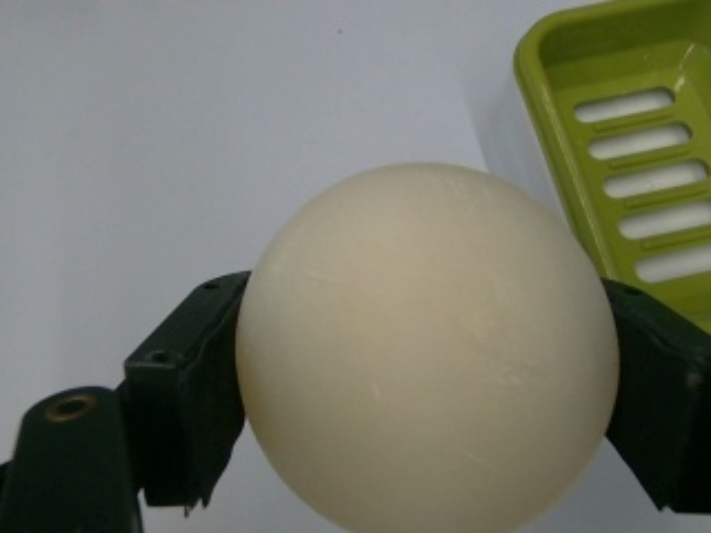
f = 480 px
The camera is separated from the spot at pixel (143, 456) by 7.0 centimeters.
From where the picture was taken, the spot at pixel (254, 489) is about 17.1 centimeters away.
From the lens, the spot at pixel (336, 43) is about 23.0 centimeters away.
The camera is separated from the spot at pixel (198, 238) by 20.4 centimeters.
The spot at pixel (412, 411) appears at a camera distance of 7.0 centimeters.
